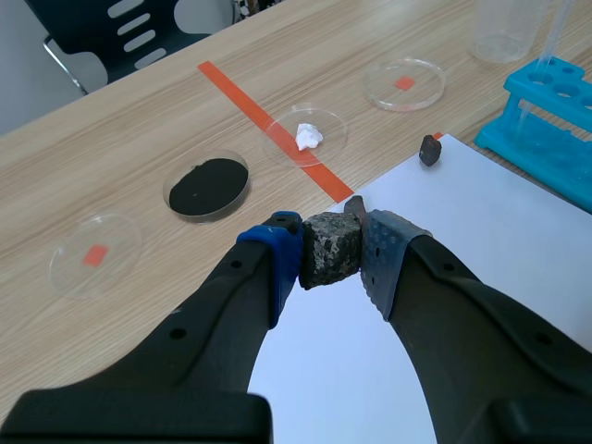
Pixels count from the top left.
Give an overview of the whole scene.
A black gripper with blue-toned fingertips holds a dark grey rock-like chunk above a white sheet on a light wooden table. Several round shallow dishes are spread around, one with black contents and another with a crumpled white piece, near a strip of orange tape. A blue rack and a clear cup are at the upper right, and a dark chair is at the upper left.
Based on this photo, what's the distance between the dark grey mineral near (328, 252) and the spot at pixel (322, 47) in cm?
43.8
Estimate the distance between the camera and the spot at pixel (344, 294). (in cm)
28.4
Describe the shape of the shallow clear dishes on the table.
Round and flat
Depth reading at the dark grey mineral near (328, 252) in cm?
14.0
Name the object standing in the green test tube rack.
The rack is blue, not green; it holds a clear tube-like item.
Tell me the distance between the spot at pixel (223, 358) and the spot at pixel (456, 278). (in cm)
6.3
